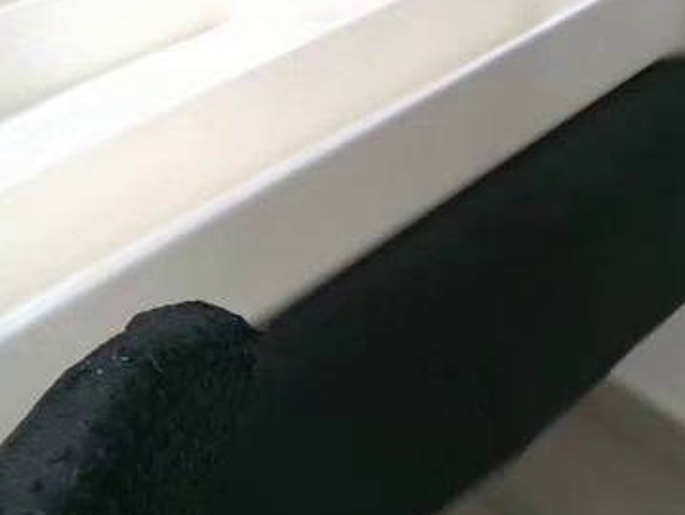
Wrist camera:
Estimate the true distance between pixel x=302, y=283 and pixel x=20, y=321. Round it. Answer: 7 centimeters
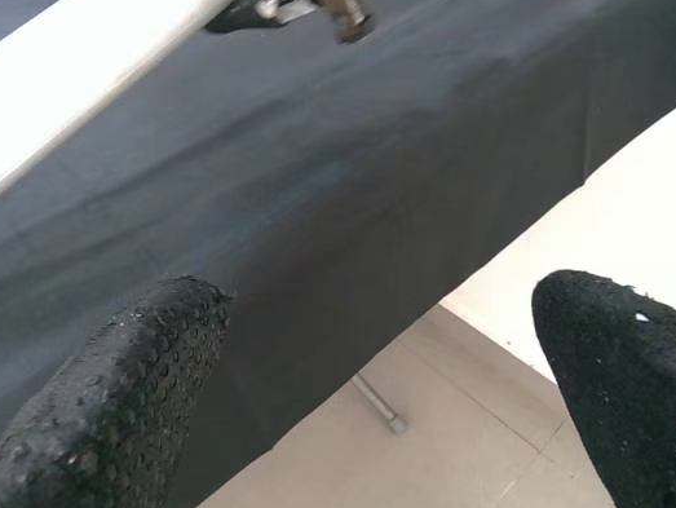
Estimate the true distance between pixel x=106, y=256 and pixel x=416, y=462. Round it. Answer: 70 centimeters
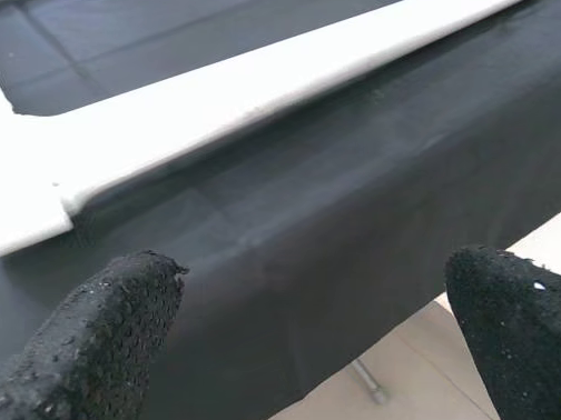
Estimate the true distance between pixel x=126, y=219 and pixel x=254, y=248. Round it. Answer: 7 centimeters
